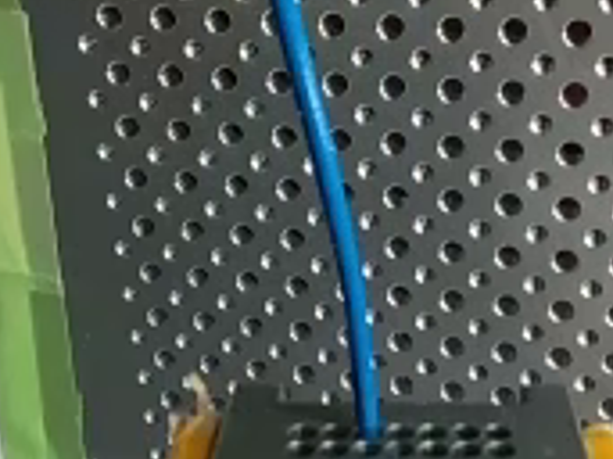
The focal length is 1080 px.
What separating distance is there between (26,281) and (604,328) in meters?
0.232

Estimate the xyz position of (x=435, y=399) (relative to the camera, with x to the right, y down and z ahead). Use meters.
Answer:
(0.050, 0.067, 0.417)

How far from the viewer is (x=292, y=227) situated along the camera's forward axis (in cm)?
40.2

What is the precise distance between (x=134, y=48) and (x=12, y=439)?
0.203 metres

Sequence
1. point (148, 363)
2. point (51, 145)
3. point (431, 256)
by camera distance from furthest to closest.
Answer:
point (148, 363) → point (51, 145) → point (431, 256)

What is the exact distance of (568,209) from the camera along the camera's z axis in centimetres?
37.0

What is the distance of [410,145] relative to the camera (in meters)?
0.373

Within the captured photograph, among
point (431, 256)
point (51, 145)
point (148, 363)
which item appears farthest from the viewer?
point (148, 363)

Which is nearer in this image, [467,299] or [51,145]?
[467,299]

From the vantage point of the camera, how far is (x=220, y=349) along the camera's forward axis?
436mm

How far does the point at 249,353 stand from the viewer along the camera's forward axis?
43.2cm

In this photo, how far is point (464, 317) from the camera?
0.396 meters

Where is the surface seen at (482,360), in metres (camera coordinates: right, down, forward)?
(0.066, 0.049, 0.402)

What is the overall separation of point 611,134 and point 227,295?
0.160 m

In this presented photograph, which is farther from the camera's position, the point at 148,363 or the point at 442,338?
the point at 148,363

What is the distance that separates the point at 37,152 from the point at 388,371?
15.8 cm

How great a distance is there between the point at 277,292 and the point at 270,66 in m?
0.089

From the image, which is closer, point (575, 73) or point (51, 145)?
point (575, 73)

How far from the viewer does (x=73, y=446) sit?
1.592ft

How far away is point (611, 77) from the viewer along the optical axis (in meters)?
0.343

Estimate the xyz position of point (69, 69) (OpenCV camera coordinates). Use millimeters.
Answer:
(-85, -57, 401)

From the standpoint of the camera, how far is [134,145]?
1.333 ft

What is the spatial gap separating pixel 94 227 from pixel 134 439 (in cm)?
10.2
